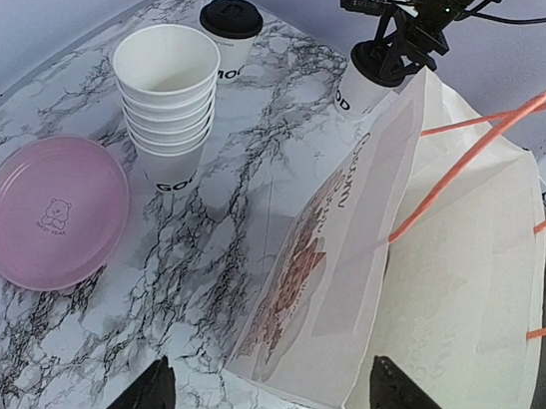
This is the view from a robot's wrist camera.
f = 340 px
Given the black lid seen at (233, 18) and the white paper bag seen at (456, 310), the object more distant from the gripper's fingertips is the black lid.
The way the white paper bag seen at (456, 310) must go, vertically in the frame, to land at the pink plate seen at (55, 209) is up.
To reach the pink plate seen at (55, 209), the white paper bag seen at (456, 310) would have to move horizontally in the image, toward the left.
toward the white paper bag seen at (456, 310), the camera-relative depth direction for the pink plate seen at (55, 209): closer
